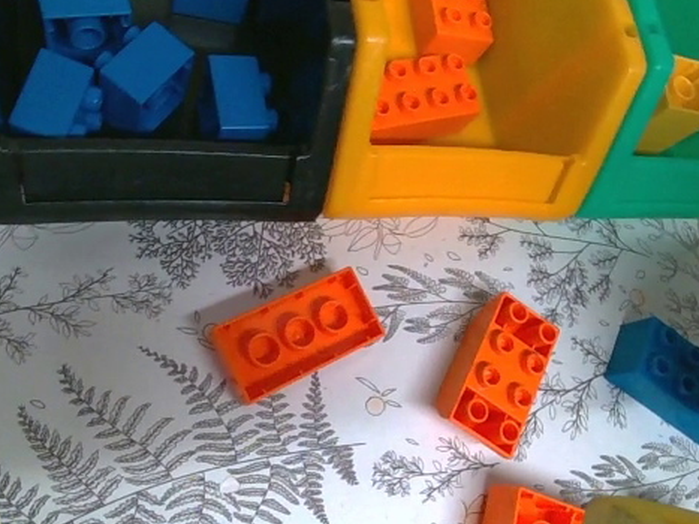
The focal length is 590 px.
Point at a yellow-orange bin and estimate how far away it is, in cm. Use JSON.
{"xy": [559, 77], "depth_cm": 24.9}
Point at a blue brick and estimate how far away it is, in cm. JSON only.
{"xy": [654, 366], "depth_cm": 26.3}
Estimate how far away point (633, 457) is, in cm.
27.1
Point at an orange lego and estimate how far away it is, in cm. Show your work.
Position in the image: (282, 342)
Endpoints: (279, 299), (315, 370)
Apparent size = sqrt((315 - 279)^2 + (370 - 299)^2) = 80 px
Physical size ≈ 3.1 cm
Distance from the camera = focal length * physical size / apparent size = 590 * 3.1 / 80 = 22.9 cm
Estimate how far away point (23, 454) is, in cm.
20.0
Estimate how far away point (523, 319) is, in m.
0.24
